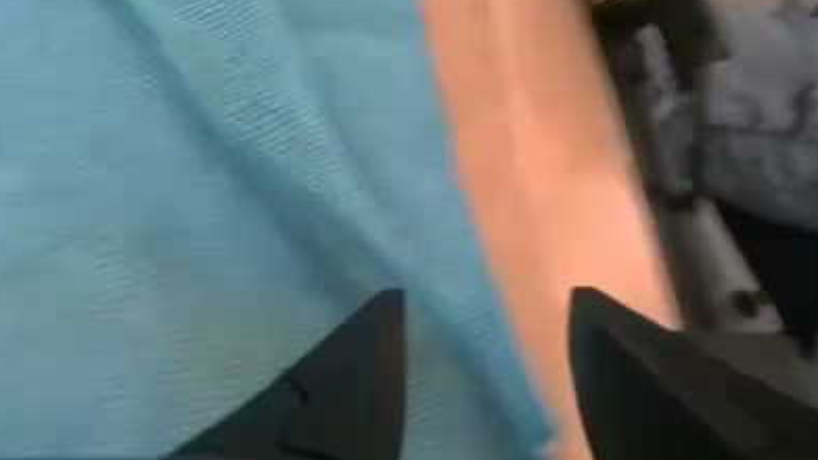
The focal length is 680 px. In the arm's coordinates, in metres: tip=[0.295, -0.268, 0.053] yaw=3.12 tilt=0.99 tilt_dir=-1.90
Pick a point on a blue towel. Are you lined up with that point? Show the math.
Blue towel: at (105, 164)
Going straight down, the gripper lands at: (362, 418)
Error right in the image ≈ -0.068 m
Error up in the image ≈ 0.054 m
Image right, in the arm's axes = (cos(yaw), sin(yaw)) = (cos(3.12), sin(3.12)) = (-1.000, 0.022)
Image up, in the arm's axes = (-sin(yaw), cos(yaw)) = (-0.022, -1.000)
Move = error right × image right + error up × image up = -0.068 × (-1.000, 0.022) + 0.054 × (-0.022, -1.000) = (0.067, -0.055) m
New position = tip + move = (0.295, -0.268) + (0.067, -0.055) = (0.362, -0.323) m
Distance to move = √(0.067² + (-0.055)²) = 0.087 m
Lined up (within 0.02 m)? 0.087 ≥ 0.02, so no
